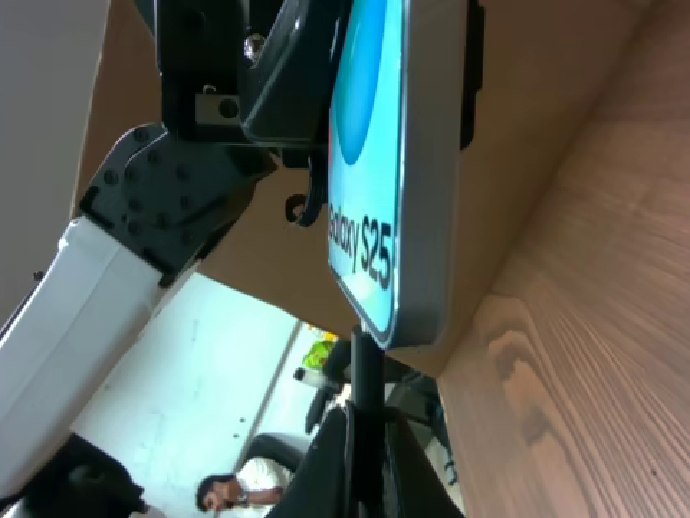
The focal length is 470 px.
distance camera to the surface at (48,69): 2.26 m.
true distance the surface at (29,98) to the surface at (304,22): 2.77 m.
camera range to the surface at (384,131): 0.06 m.
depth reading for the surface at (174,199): 0.23 m.
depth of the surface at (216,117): 0.15 m.
